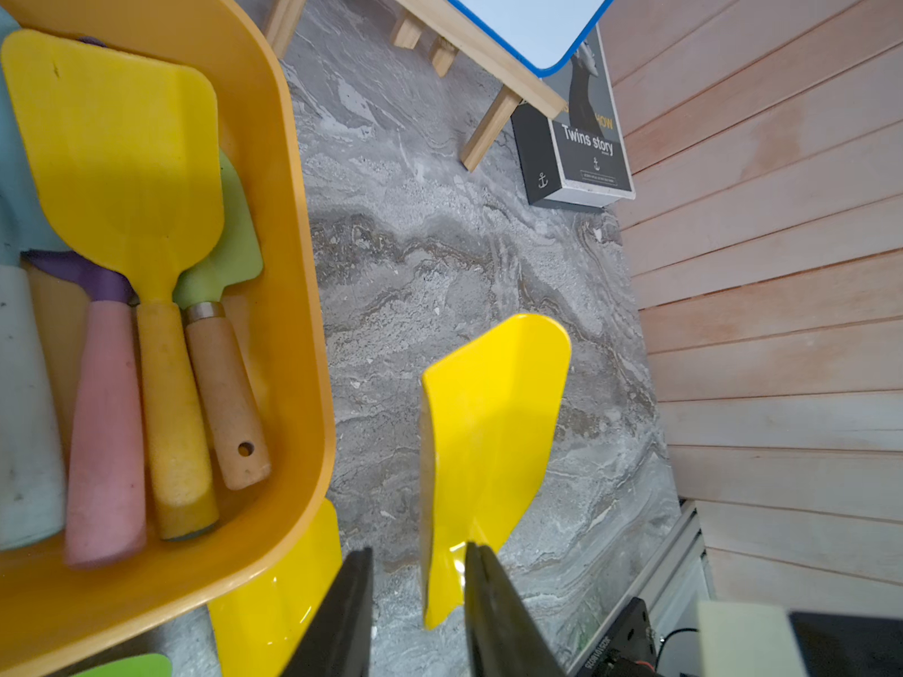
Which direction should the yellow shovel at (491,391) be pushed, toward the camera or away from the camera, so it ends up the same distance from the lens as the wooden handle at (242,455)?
away from the camera

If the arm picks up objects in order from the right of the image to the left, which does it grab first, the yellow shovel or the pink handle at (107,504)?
the yellow shovel

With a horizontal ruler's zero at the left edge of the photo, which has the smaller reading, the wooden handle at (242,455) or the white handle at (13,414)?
the white handle

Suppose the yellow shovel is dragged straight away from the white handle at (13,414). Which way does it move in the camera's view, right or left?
right

